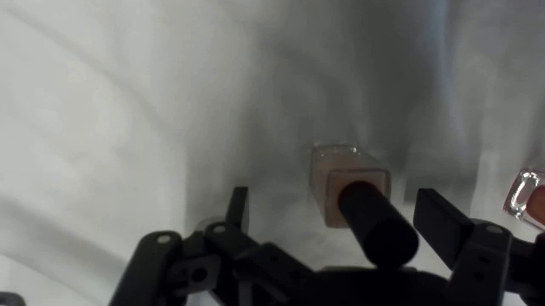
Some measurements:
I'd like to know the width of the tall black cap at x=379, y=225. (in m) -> 0.016 m
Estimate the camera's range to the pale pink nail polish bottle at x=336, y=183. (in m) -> 0.125 m
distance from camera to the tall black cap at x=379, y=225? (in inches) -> 3.7 in
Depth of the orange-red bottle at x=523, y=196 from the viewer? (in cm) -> 16.9 cm
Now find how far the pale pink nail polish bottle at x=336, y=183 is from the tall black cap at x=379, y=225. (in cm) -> 3.4 cm
